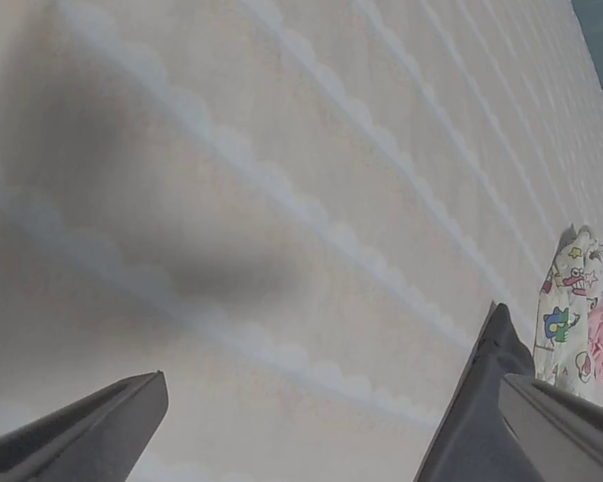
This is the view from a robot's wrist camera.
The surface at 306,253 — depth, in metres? 0.200 m.
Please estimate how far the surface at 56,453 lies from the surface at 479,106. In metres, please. 0.398 m.
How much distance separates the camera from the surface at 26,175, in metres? 0.117 m.
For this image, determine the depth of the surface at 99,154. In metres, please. 0.134 m.
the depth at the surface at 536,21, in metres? 0.505 m.
